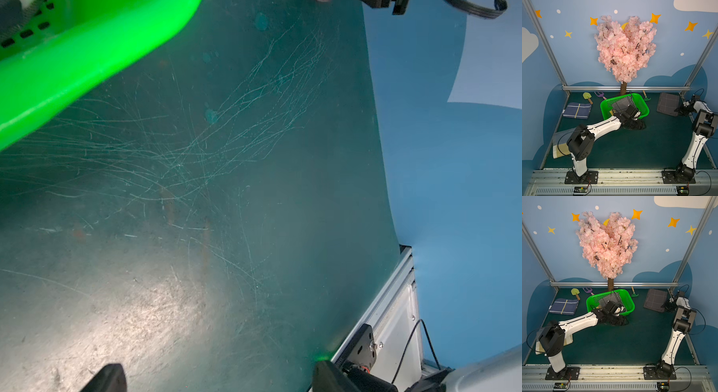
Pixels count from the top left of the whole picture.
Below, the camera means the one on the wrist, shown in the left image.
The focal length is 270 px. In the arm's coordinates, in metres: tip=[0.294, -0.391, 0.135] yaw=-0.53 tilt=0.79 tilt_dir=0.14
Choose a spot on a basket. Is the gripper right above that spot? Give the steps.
Basket: at (10, 92)
Going straight down, the gripper lands at: (119, 275)
Error right in the picture ~ -0.058 m
Error up in the picture ~ 0.082 m
Picture right, in the arm's axes = (cos(yaw), sin(yaw)) = (cos(-0.53), sin(-0.53)) = (0.863, -0.506)
Picture up, in the arm's axes = (-sin(yaw), cos(yaw)) = (0.506, 0.863)
Move = error right * picture right + error up * picture up = -0.058 * (0.863, -0.506) + 0.082 * (0.506, 0.863) = (-0.009, 0.100) m
Goal = tip + move = (0.294, -0.391) + (-0.009, 0.100) = (0.285, -0.291) m
Length of the move = sqrt((-0.009)**2 + 0.100**2) = 0.100 m
Lined up (within 0.02 m)? 0.100 >= 0.02, so no
